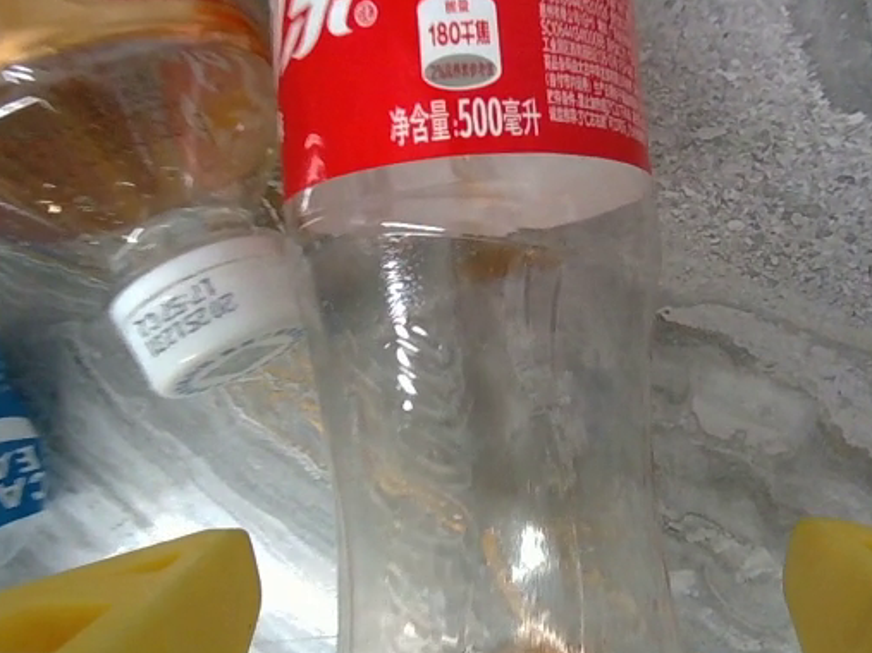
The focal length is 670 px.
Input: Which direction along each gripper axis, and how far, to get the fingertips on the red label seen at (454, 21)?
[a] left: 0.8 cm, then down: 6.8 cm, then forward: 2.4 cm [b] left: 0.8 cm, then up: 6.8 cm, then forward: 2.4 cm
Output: b
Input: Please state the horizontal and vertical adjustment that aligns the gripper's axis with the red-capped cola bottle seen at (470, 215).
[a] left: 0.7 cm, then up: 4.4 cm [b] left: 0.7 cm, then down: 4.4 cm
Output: a
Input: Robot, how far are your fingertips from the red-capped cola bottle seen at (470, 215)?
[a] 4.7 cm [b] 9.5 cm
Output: a
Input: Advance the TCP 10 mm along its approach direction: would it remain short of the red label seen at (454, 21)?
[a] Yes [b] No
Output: a
